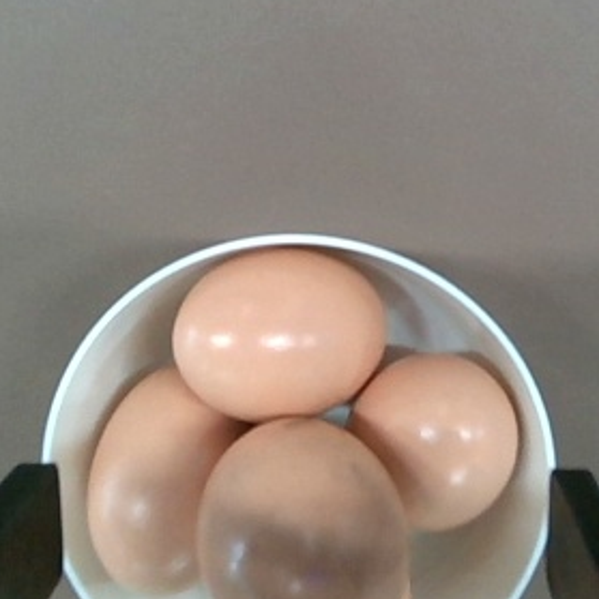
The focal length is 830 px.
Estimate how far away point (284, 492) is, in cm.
17.2
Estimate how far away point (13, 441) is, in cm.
23.8
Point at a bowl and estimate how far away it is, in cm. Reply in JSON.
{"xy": [499, 576], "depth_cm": 20.2}
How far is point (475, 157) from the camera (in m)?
0.227
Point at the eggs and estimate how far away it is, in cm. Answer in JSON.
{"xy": [282, 329], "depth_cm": 18.9}
